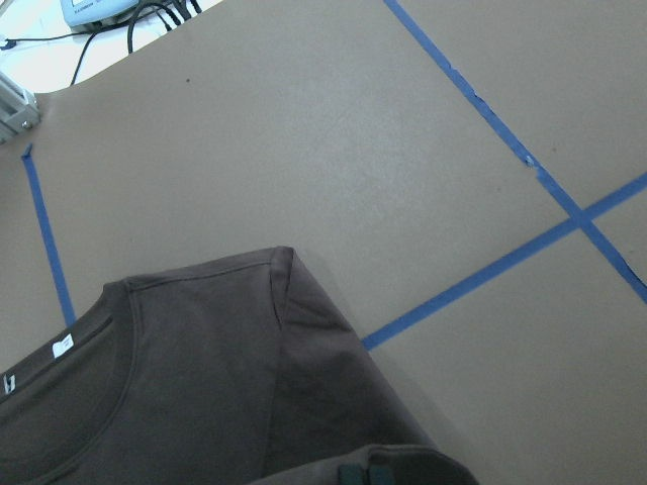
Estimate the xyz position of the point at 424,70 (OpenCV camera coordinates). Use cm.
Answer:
(9.1, -15.6, 42.7)

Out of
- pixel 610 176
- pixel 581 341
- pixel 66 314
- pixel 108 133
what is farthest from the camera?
pixel 108 133

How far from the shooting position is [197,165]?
1.444ft

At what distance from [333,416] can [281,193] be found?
189mm

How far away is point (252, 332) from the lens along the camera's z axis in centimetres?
36.7

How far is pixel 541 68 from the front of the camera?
1.323 feet

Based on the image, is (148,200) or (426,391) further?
(148,200)

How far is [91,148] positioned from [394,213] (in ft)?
1.042

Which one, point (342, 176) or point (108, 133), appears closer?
point (342, 176)

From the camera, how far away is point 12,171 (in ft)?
1.594

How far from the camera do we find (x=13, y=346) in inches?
16.00

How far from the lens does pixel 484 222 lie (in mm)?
362

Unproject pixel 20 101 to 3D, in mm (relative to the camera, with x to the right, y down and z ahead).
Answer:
(-306, -141, 469)

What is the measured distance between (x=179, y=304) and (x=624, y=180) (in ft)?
1.189

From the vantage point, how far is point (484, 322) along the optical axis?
334mm

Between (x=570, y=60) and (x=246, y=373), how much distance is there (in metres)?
0.375

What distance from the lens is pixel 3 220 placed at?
463 millimetres

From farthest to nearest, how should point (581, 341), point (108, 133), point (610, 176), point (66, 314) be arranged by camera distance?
point (108, 133) → point (66, 314) → point (610, 176) → point (581, 341)

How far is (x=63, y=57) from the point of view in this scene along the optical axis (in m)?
0.694

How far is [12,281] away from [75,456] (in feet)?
0.585

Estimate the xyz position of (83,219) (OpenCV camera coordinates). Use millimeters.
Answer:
(-229, -20, 443)

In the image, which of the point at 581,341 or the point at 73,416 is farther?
the point at 73,416

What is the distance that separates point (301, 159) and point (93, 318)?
227 millimetres
